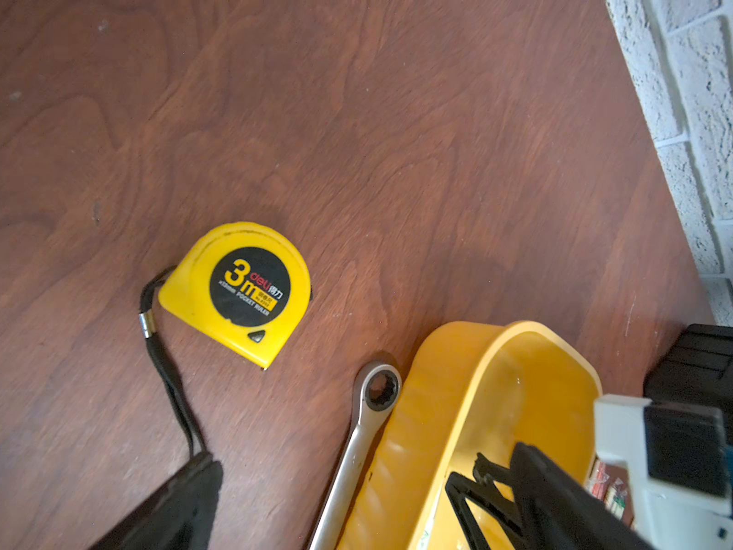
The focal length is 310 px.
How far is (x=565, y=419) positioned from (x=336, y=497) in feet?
0.63

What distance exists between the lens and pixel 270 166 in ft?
0.54

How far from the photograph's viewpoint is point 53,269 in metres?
0.13

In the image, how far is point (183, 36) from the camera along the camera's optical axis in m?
0.14

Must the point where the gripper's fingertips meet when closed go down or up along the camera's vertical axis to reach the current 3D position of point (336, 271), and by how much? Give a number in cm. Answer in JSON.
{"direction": "up", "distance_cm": 5.4}

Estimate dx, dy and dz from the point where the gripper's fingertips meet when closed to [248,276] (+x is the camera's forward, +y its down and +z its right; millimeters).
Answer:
(44, -51, -55)

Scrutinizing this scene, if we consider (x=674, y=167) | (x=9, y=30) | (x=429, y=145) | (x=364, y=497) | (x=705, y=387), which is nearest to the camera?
(x=9, y=30)

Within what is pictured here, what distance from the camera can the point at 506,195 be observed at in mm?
260

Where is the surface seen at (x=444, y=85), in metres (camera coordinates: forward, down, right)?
(0.219, -0.126, 0.055)

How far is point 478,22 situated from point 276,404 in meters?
0.29

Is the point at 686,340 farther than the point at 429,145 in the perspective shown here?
Yes

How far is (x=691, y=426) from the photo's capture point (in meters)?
0.14

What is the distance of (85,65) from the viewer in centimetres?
12.9

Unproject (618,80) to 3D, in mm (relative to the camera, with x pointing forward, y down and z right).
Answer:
(336, -200, 278)

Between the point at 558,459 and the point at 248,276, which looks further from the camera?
the point at 558,459

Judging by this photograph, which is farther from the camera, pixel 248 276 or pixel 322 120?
pixel 322 120

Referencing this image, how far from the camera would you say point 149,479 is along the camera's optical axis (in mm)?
149

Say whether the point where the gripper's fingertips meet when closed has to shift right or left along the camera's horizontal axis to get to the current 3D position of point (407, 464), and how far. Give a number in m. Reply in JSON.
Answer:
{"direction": "right", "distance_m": 0.022}

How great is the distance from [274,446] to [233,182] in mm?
139

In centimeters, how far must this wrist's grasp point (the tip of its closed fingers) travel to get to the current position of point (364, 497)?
12.4

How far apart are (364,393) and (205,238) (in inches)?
4.91

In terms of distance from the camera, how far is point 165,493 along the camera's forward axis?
73 mm

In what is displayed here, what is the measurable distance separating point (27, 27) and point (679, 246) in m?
0.69

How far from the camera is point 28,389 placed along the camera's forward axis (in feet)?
0.42

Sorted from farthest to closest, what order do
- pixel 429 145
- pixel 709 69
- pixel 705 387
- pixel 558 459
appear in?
pixel 705 387, pixel 709 69, pixel 558 459, pixel 429 145

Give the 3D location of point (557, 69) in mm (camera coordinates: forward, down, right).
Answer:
(282, -177, 176)

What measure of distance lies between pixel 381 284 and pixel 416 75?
13.3cm
